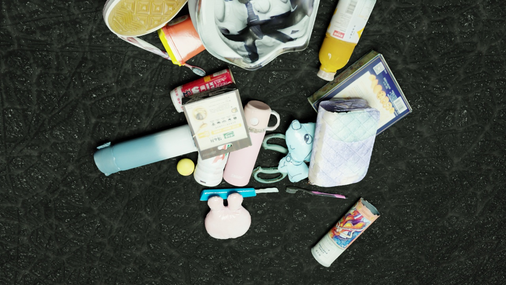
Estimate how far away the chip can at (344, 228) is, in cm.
103.0
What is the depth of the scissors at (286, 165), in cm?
89.3
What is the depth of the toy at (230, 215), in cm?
93.4
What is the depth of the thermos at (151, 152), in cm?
79.5
